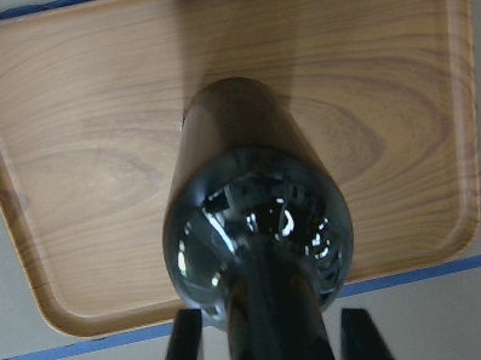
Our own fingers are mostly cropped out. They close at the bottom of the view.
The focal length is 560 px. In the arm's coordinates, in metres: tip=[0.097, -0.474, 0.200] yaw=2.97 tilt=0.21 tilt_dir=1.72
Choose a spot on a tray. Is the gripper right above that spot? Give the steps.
Tray: pixel (74, 95)
Where the gripper would land: (225, 131)
Error right in the picture ≈ -0.092 m
Error up in the picture ≈ 0.028 m
Picture right, in the arm's axes = (cos(yaw), sin(yaw)) = (cos(2.97), sin(2.97)) = (-0.985, 0.171)
Picture up, in the arm's axes = (-sin(yaw), cos(yaw)) = (-0.171, -0.985)
Move = error right × picture right + error up × picture up = -0.092 × (-0.985, 0.171) + 0.028 × (-0.171, -0.985) = (0.086, -0.043) m
Target = tip + move = (0.097, -0.474) + (0.086, -0.043) = (0.183, -0.517) m
Length of the move = √(0.086² + (-0.043)²) = 0.096 m
Lined up (within 0.02 m)? 0.096 ≥ 0.02, so no
